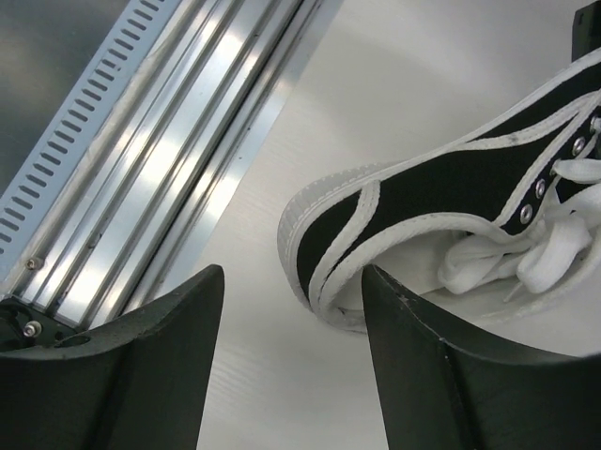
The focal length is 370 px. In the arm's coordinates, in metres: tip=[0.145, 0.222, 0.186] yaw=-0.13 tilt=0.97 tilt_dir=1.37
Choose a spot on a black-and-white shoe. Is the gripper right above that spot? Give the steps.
Black-and-white shoe: at (516, 185)
Where the gripper would land: (271, 270)
Gap right in the image ≈ 0.102 m
Gap up in the image ≈ 0.043 m
Image right, in the arm's axes = (cos(yaw), sin(yaw)) = (cos(-0.13), sin(-0.13)) = (0.992, -0.130)
Image up, in the arm's axes = (-sin(yaw), cos(yaw)) = (0.130, 0.992)
Move = gap right · image right + gap up · image up = 0.102 · (0.992, -0.130) + 0.043 · (0.130, 0.992) = (0.107, 0.029) m
Goal = tip + move = (0.145, 0.222) + (0.107, 0.029) = (0.252, 0.251) m
Distance to move = √(0.107² + 0.029²) = 0.111 m
Lined up (within 0.02 m)? 0.111 ≥ 0.02, so no
